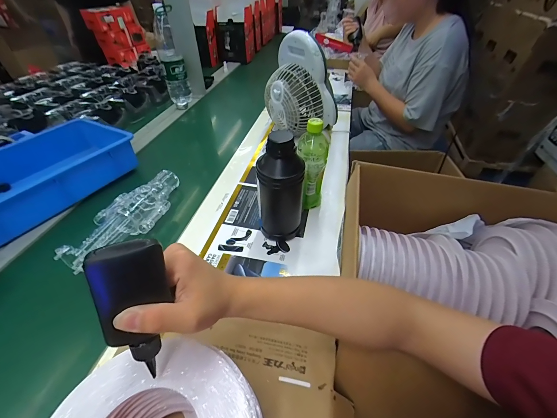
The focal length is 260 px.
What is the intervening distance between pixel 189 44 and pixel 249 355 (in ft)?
3.590

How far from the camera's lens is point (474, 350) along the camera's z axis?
26.7 cm

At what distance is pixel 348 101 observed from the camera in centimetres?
109.0

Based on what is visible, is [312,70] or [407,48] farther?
[407,48]

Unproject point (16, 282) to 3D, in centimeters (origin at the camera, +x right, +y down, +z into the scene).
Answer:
(-43.5, 12.2, 43.0)

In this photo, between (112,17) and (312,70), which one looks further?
(112,17)

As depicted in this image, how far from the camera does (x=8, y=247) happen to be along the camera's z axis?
543mm

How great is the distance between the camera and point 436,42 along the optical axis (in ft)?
2.845

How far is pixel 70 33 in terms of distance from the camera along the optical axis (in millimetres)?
2042

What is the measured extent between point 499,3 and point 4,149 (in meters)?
2.646

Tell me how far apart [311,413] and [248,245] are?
29.4 cm

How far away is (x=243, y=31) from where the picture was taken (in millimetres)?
1391

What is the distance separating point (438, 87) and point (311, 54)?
535mm

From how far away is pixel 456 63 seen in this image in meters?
0.869

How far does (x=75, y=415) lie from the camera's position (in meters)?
0.244

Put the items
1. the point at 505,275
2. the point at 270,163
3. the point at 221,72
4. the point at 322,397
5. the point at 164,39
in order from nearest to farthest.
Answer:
the point at 322,397 → the point at 270,163 → the point at 505,275 → the point at 164,39 → the point at 221,72

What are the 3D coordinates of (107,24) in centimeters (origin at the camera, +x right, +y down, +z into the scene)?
(-88.1, -94.8, 133.3)

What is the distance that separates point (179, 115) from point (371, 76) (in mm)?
768

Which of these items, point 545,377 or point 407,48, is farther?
point 407,48

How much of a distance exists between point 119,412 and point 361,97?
1502 millimetres

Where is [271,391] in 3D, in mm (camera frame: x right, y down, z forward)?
(-10, 249, 354)

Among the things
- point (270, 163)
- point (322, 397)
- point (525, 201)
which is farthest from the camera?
point (525, 201)

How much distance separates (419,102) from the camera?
0.956 metres
